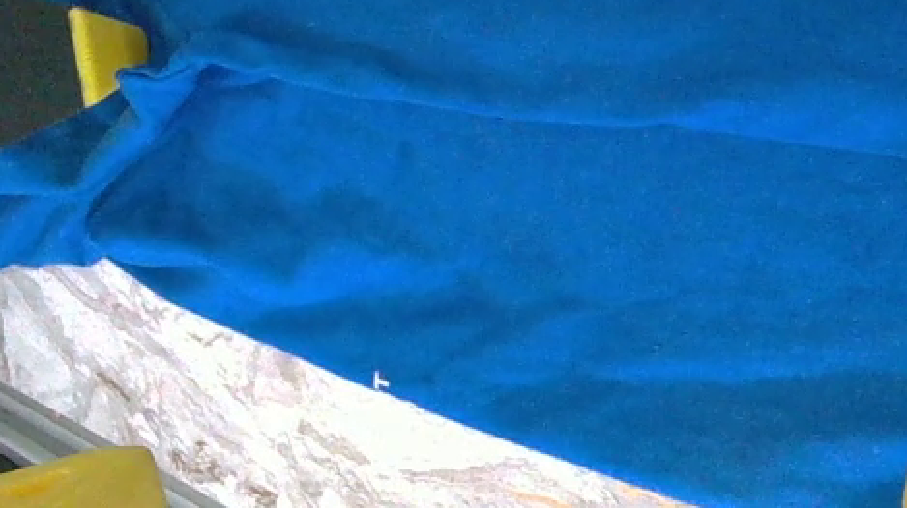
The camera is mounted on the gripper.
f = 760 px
For alignment with the blue cloth at pixel (644, 93), is a left correction of the hand required?
no

what's the forward distance to the blue cloth at pixel (644, 93) from the fingertips along the approach axis
Write numbers in words.
thirteen centimetres

